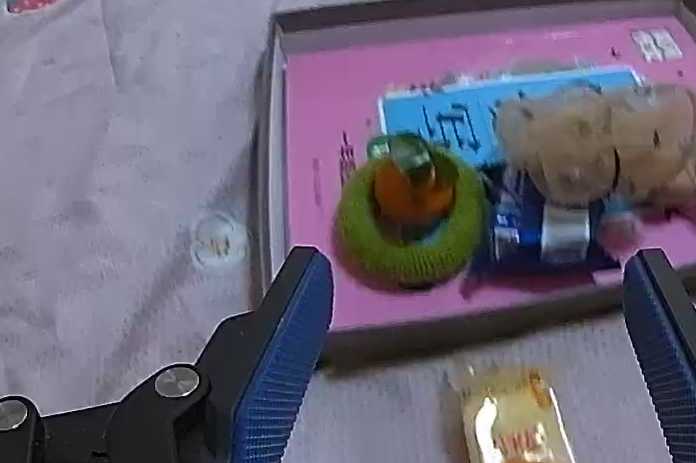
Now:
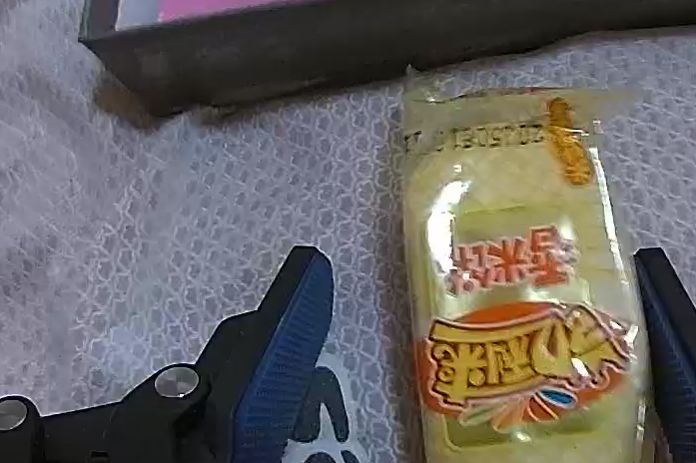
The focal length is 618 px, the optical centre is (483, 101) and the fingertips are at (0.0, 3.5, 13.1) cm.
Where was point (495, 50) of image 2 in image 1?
[496, 336]
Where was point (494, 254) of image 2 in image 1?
[509, 441]
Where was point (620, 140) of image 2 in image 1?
[565, 383]
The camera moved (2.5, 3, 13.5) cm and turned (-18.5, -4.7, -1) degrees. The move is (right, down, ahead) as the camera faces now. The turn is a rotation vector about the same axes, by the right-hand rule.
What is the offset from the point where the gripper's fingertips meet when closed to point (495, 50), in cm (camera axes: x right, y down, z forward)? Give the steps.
Match in image 1: (496, 336)
Lens distortion: too large to triangulate
Depth by eye ≈ 15.0 cm
Right of the camera = (x - centre x) * depth / focal length = (495 - 483) * 15.0 / 618 = 0.3 cm
Down from the camera = (y - centre y) * depth / focal length = (50 - 101) * 15.0 / 618 = -1.2 cm
Offset = (right, down, depth) - fingertips = (0.3, -1.2, 15.0) - (0.0, 3.5, 13.1) = (0.3, -4.7, 1.9) cm
Would the fingertips close on that exact spot? no
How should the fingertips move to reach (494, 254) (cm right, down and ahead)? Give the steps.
Match in image 1: (509, 441)
Lens distortion: noticeable, but triangulation still works here
With the camera's turn undone = (509, 441) rotated by (18.5, 4.7, 1) degrees = (551, 215)
Parallax in x = 551 - 494 = 57 px
Pixels from centre = 551 - 483 = 68 px
Depth = (focal length * move right - pixels from centre * move ahead) / parallax = (618 * 2.5 - 68 * 13.5) / 57 = (1545 - 918) / 57 = 627 / 57 = 11.0 cm
Right of the camera = (x - centre x) * depth / focal length = (494 - 483) * 11.0 / 618 = 0.2 cm
Down from the camera = (y - centre y) * depth / focal length = (254 - 101) * 11.0 / 618 = 2.7 cm
Offset = (right, down, depth) - fingertips = (0.2, 2.7, 11.0) - (0.0, 3.5, 13.1) = (0.2, -0.8, -2.1) cm
Would the fingertips close on that exact spot? maybe
